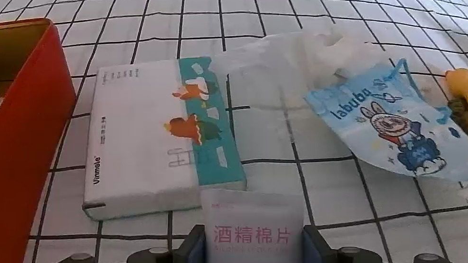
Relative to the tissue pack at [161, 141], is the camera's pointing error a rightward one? Yes.
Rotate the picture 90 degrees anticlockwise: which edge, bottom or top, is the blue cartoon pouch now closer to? Top.
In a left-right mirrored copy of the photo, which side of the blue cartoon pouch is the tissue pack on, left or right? Right.
